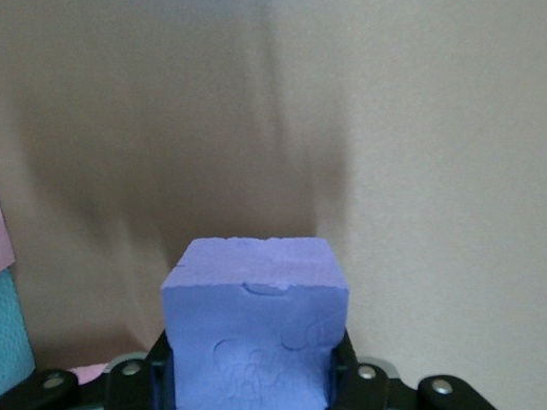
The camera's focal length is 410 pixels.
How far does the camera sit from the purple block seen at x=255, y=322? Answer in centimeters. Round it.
12 cm
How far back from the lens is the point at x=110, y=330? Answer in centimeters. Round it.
21 cm
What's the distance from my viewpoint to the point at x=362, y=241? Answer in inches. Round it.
8 in
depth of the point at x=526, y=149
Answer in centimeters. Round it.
18 cm
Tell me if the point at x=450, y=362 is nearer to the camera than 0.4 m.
yep
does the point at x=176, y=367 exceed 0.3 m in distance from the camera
nope
